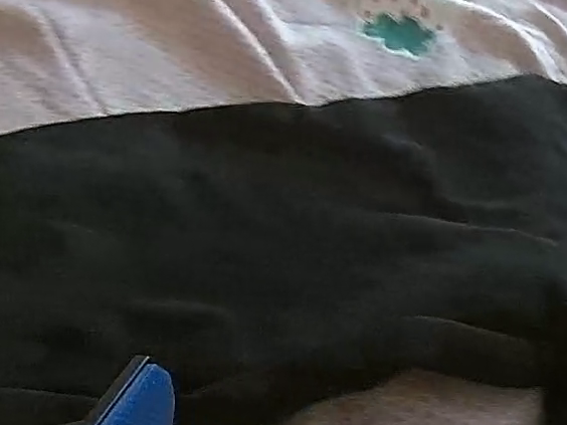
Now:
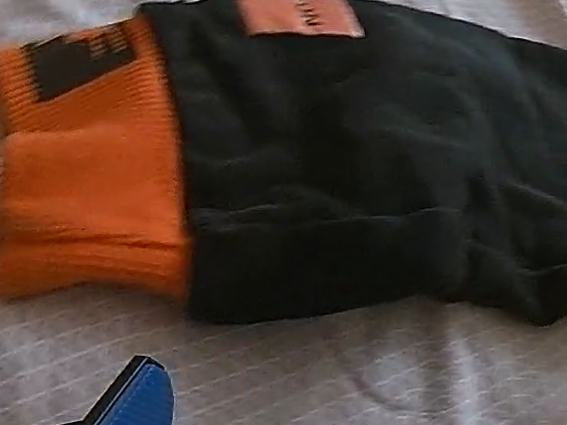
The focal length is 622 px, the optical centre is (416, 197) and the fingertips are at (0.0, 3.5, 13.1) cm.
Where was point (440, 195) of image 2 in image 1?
[20, 362]
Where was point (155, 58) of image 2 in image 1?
out of view
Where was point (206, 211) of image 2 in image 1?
out of view
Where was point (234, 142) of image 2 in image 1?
out of view
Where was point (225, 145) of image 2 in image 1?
out of view
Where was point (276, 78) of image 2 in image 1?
out of view
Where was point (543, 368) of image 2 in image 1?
out of view
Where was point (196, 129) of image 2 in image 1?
out of view
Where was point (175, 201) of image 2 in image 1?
out of view
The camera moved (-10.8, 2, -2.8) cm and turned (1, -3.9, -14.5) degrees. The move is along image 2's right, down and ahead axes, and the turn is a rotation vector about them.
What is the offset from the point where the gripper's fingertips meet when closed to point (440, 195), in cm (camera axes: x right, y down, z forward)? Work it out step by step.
In image 1: (20, 362)
Lens distortion: too large to triangulate
Depth by eye ≈ 17.0 cm
Right of the camera = (x - centre x) * depth / focal length = (440 - 416) * 17.0 / 622 = 0.7 cm
Down from the camera = (y - centre y) * depth / focal length = (195 - 197) * 17.0 / 622 = -0.1 cm
Offset = (right, down, depth) - fingertips = (0.7, -0.1, 17.0) - (0.0, 3.5, 13.1) = (0.7, -3.6, 3.9) cm
Between the fingers? no
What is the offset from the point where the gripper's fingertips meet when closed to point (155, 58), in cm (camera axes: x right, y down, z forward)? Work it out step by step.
In image 1: out of view, so can't triangulate
Depth by eye ≈ 16.2 cm
Right of the camera ≈ -7.4 cm
Down from the camera ≈ -3.9 cm
Offset = (right, down, depth) - fingertips = (-7.4, -3.9, 16.2) - (0.0, 3.5, 13.1) = (-7.4, -7.4, 3.1) cm
Between the fingers? no
